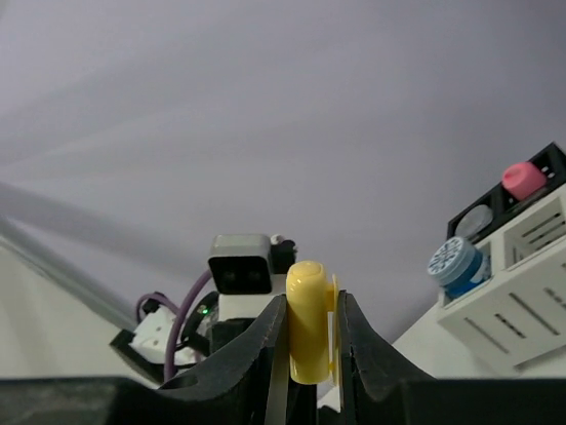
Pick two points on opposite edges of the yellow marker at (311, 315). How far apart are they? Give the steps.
Actual span ≈ 4.3 cm
Edge pixels: (311, 261), (311, 383)
Span in the image = 383 - 261 = 122 px
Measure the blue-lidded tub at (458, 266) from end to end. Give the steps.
Actual span ≈ 6.6 cm
Edge pixels: (442, 246), (477, 285)
Span in the image = sqrt((477 - 442)^2 + (285 - 246)^2) = 52 px
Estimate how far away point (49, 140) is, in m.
0.741
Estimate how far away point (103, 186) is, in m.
0.767
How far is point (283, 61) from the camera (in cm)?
66.9
